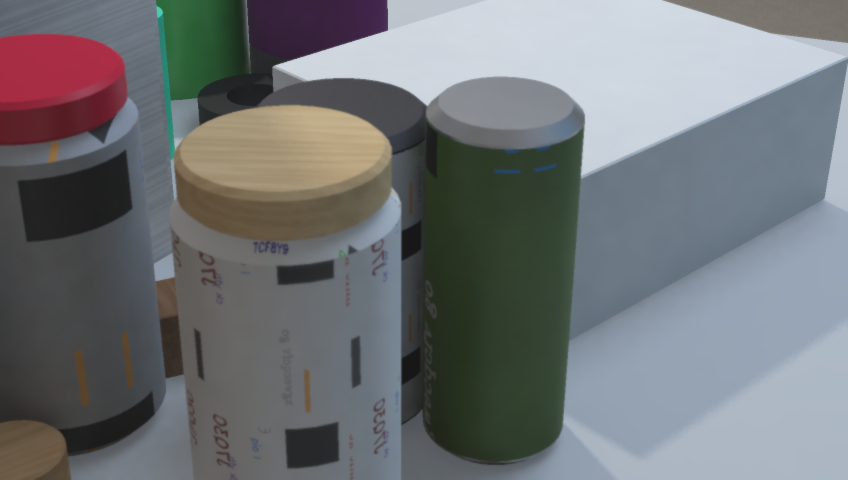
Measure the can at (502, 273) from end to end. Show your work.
Actual size ≈ 13.9 cm
Edges: (501, 464), (505, 77)
Size in the image = √((505 - 501)² + (464 - 77)²) = 387 px
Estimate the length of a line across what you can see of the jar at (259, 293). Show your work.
Actual size ≈ 6.5 cm
Edges: (176, 293), (400, 293)
Size in the image = 400 - 176 = 224 px
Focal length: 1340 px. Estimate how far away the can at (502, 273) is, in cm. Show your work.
Depth = focal length × actual size / size in the image = 1340 × 13.9 / 387 = 48.1 cm
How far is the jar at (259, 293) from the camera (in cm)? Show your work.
Depth = focal length × actual size / size in the image = 1340 × 6.5 / 224 = 38.9 cm
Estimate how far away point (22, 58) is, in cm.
45.6
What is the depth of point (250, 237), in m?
0.360
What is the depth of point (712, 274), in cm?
61.3
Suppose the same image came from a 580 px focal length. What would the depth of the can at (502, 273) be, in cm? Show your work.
Depth = focal length × actual size / size in the image = 580 × 13.9 / 387 = 20.8 cm
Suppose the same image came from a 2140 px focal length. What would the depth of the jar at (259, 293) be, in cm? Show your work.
Depth = focal length × actual size / size in the image = 2140 × 6.5 / 224 = 62.1 cm
